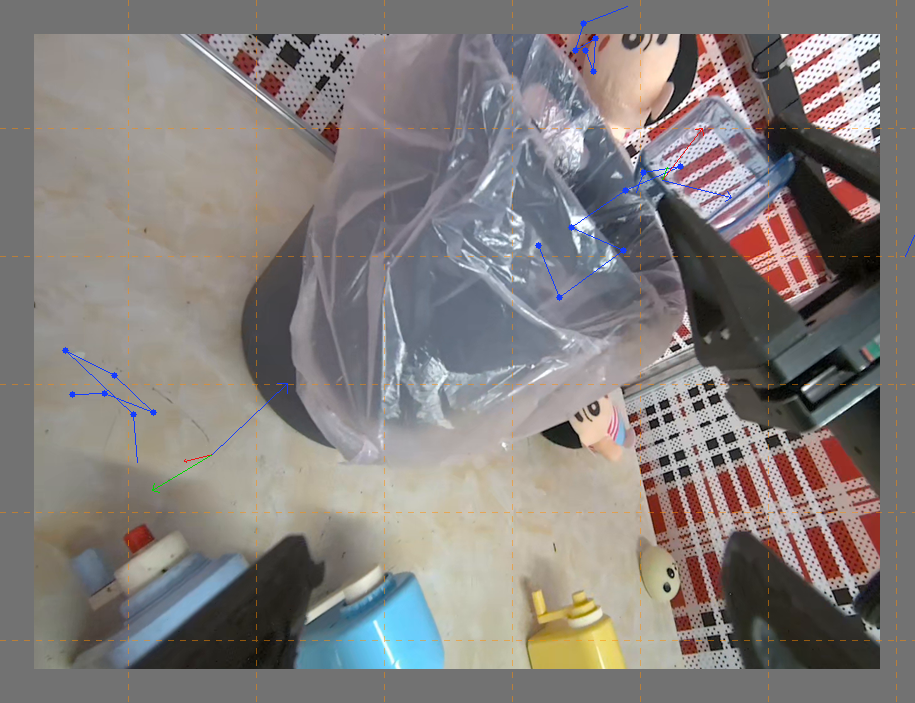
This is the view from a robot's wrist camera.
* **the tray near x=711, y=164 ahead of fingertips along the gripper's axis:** 14.8cm.
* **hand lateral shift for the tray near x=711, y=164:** Right: 9.3cm.
